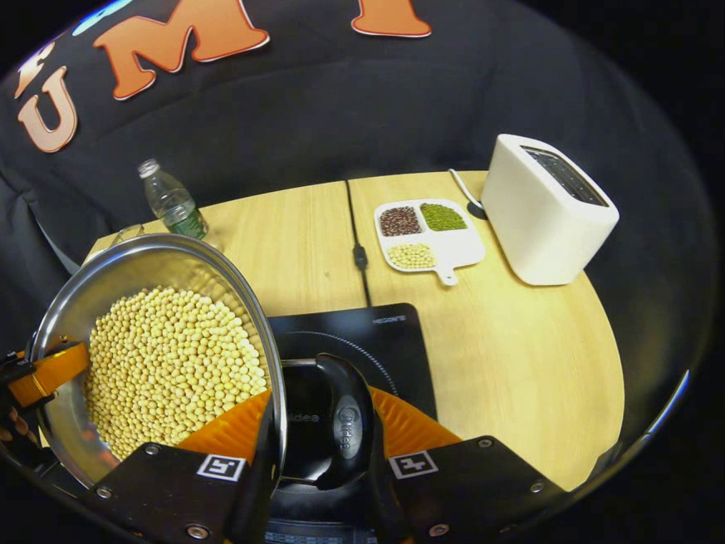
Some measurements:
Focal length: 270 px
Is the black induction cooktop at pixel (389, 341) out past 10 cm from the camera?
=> Yes.
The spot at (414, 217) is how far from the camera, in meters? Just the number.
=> 0.443
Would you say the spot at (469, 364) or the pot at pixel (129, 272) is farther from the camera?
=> spot at (469, 364)
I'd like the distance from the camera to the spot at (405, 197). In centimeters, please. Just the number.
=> 50.8
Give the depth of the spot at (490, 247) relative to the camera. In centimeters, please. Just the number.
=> 40.1
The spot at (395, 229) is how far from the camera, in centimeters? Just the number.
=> 42.9
